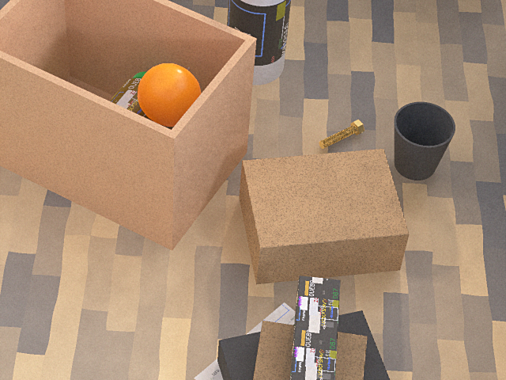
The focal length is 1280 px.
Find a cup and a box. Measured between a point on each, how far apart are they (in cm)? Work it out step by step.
Cup: pixel (423, 131), depth: about 178.6 cm
Box: pixel (322, 215), depth: about 162.5 cm
Offset across the image: about 18.8 cm
Depth offset = 178.6 - 162.5 = 16.1 cm
Straight-line distance = sqrt(offset across the image^2 + depth offset^2) = sqrt(18.8^2 + 16.1^2) = 24.8 cm
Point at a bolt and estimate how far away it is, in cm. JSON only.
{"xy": [343, 134], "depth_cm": 180.3}
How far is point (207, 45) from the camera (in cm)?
166.1
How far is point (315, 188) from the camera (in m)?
1.654
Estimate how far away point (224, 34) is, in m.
1.629
